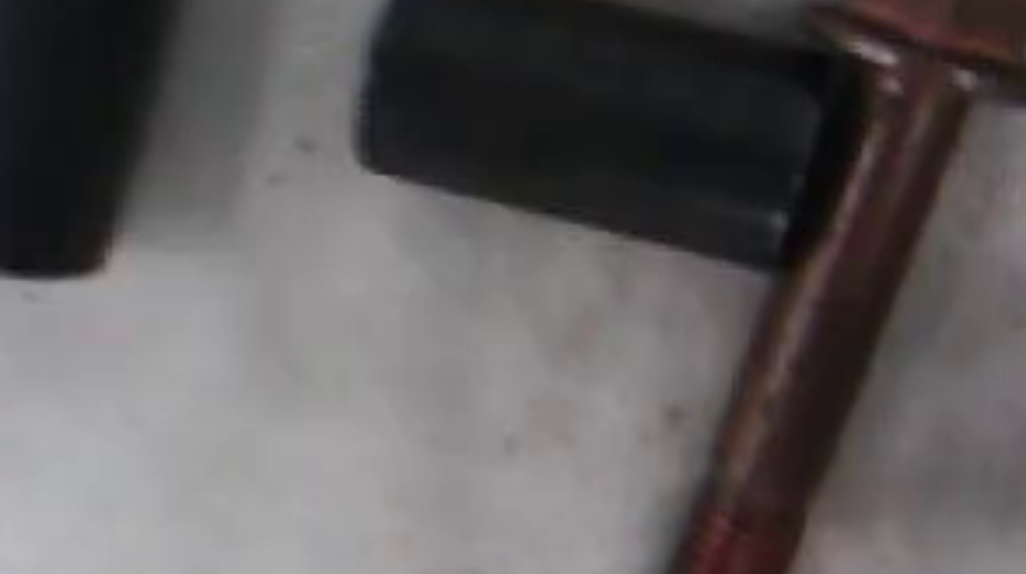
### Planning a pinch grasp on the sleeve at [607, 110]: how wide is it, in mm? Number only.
17

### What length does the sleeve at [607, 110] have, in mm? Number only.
36

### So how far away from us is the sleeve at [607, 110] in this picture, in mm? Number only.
127

